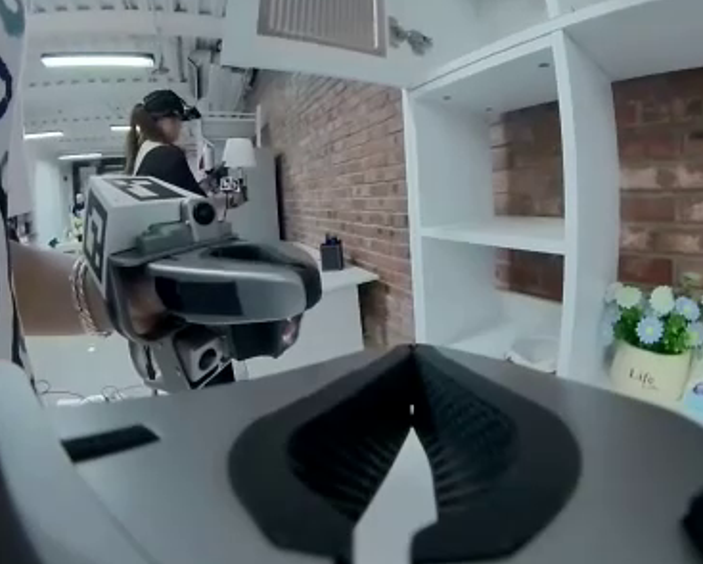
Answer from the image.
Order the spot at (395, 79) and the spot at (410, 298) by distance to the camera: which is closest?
The spot at (395, 79).

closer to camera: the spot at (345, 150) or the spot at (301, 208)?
The spot at (345, 150).

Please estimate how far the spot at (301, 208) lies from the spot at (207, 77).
2.63m.

